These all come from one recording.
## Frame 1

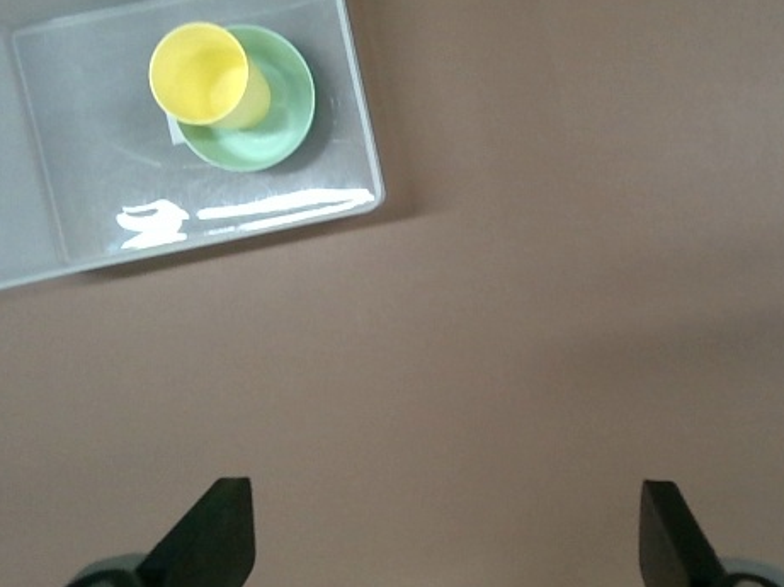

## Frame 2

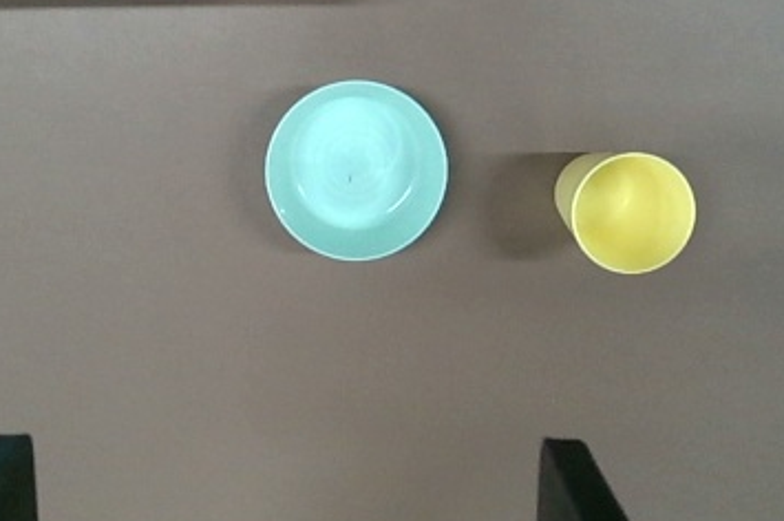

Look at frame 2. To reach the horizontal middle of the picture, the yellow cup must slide left.
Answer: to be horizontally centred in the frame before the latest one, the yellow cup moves right.
